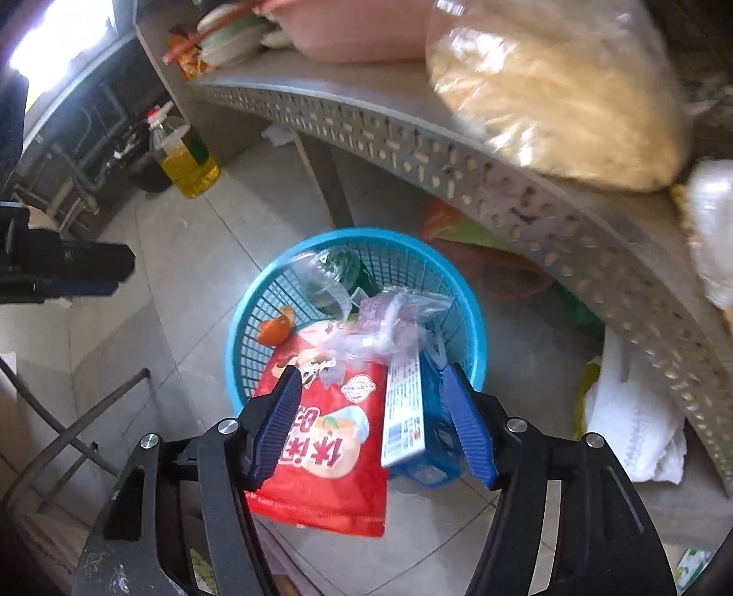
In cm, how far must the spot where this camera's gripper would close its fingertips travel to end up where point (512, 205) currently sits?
14.4

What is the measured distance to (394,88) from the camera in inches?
7.57

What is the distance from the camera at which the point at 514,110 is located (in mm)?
130

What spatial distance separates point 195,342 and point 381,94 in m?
0.594

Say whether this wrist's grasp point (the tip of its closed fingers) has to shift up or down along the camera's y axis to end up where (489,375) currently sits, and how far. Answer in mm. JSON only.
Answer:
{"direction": "down", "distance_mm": 81}

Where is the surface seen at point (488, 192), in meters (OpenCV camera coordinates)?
(0.079, -0.077, 0.175)

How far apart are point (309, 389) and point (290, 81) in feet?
1.119

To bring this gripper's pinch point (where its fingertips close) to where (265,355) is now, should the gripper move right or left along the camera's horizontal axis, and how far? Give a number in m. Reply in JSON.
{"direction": "left", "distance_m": 0.124}

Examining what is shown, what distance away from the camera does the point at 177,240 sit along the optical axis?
689 millimetres

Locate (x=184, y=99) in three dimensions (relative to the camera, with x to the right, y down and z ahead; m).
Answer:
(-0.567, -0.610, 0.531)

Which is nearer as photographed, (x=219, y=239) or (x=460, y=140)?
(x=460, y=140)

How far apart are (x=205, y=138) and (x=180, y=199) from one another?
0.241m

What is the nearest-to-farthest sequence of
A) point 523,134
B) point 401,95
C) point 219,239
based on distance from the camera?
point 523,134 → point 401,95 → point 219,239

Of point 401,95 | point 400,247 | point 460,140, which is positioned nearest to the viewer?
point 460,140

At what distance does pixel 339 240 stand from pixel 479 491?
424 mm

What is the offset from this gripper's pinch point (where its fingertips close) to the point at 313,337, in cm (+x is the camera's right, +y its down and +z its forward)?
(-6.1, -0.4, 14.1)

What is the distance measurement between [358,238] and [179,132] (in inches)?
30.93

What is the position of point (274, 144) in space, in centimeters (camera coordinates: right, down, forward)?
(-33.3, -52.6, 79.0)

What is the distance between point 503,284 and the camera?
1.496 ft

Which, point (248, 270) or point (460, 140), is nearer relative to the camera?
point (460, 140)

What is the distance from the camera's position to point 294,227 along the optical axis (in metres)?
0.619

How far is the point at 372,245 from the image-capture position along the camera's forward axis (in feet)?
1.021

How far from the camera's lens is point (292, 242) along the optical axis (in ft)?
1.974

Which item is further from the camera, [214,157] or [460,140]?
[214,157]

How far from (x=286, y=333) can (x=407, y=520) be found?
1.148 feet

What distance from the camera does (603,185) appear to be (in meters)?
0.118

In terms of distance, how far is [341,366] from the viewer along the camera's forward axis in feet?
0.797
